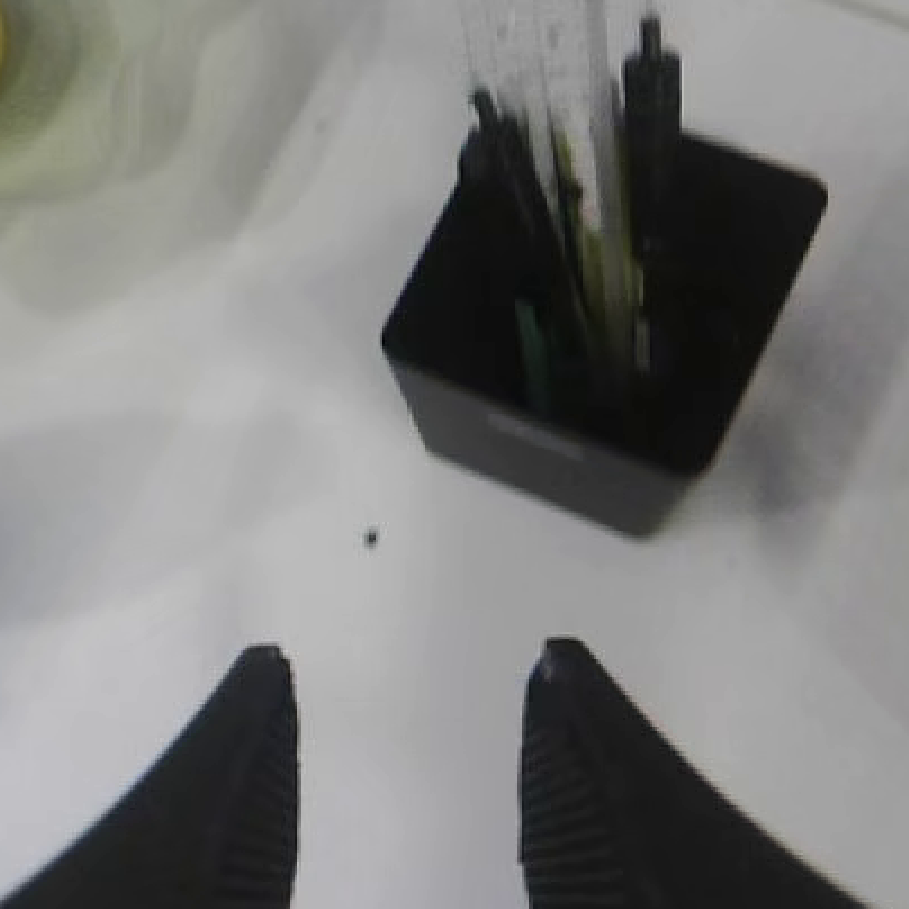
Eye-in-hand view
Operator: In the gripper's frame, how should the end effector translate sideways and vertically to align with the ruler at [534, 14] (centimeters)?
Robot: Move the gripper 2.9 cm right and 6.0 cm up.
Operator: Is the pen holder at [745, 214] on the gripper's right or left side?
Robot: I'd say right.
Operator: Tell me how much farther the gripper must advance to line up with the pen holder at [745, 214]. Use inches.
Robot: I'd say 5.4 in.
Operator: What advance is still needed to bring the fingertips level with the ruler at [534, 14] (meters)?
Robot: 0.134 m.
